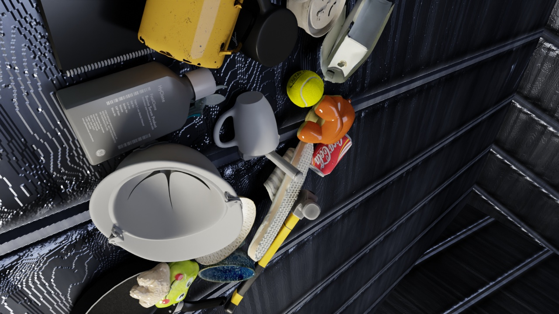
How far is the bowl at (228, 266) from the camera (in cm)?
81.3
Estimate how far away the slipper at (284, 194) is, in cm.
82.1
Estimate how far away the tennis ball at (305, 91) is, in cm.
72.0
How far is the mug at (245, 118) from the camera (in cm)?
65.6
